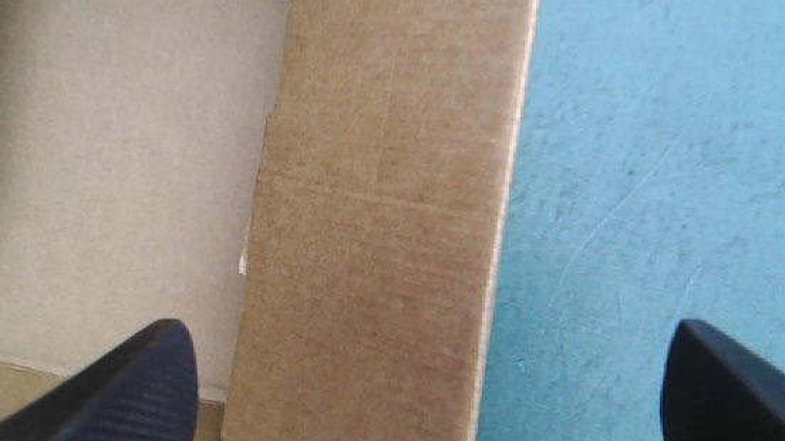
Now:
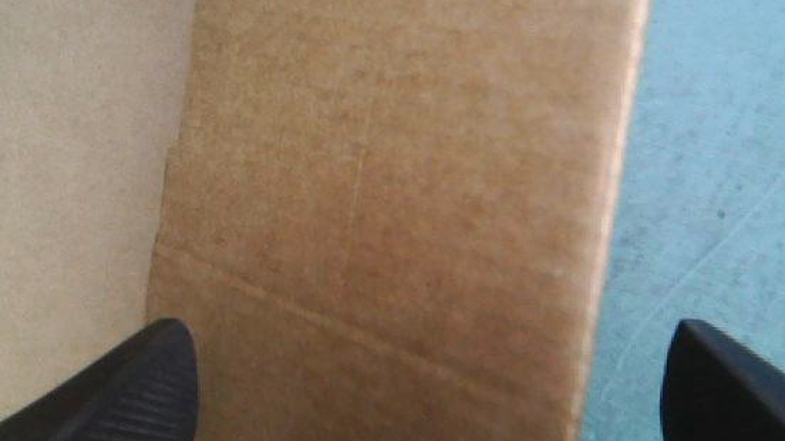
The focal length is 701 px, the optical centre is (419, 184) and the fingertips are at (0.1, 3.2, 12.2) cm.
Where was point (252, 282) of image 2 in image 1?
[322, 184]
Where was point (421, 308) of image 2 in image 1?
[421, 176]
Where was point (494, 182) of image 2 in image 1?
[461, 100]
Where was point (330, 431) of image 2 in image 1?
[369, 257]
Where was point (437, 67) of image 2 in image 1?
[430, 42]
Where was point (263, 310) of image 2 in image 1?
[329, 199]
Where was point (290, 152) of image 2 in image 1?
[346, 103]
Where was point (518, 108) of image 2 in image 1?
[473, 58]
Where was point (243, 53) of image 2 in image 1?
[317, 49]
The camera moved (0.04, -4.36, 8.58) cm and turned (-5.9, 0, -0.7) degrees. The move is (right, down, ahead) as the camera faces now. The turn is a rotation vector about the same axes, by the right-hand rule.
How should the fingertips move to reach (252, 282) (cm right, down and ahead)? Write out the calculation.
In image 1: (322, 184)
Lens distortion: small
With the camera's turn undone = (322, 184) rotated by (5.9, 0, 0.7) degrees = (322, 110)
Parallax in y = 110 - 282 = -172 px
Pixels from centre = 110 - 184 = -74 px
Depth = (focal length · move down - pixels from centre · move ahead) / parallax = (701 · (-4.36) - (-74) · 8.58) / (-172) = (-3056.36 - (-634.92)) / (-172) = -2421.44 / (-172) = 14.1 cm
Right of the camera = (x - centre x) · depth / focal length = (252 - 419) · 14.1 / 701 = -3.4 cm
Down from the camera = (y - centre y) · depth / focal length = (282 - 184) · 14.1 / 701 = 2.0 cm
Offset = (right, down, depth) - fingertips = (-3.4, 2.0, 14.1) - (0.1, 3.2, 12.2) = (-3.5, -1.2, 1.9) cm
Is that point where the fingertips would close? no
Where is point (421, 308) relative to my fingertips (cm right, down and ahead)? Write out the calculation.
In image 1: (421, 176)
Lens distortion: small
With the camera's turn undone = (421, 176) rotated by (5.9, 0, 0.7) degrees = (422, 103)
Parallax in y = 103 - 308 = -205 px
Pixels from centre = 103 - 184 = -81 px
Depth = (focal length · move down - pixels from centre · move ahead) / parallax = (701 · (-4.36) - (-81) · 8.58) / (-205) = (-3056.36 - (-694.98)) / (-205) = -2361.38 / (-205) = 11.5 cm
Right of the camera = (x - centre x) · depth / focal length = (421 - 419) · 11.5 / 701 = 0.0 cm
Down from the camera = (y - centre y) · depth / focal length = (308 - 184) · 11.5 / 701 = 2.0 cm
Offset = (right, down, depth) - fingertips = (0.0, 2.0, 11.5) - (0.1, 3.2, 12.2) = (-0.1, -1.2, -0.7) cm
Is that point where the fingertips would close? maybe
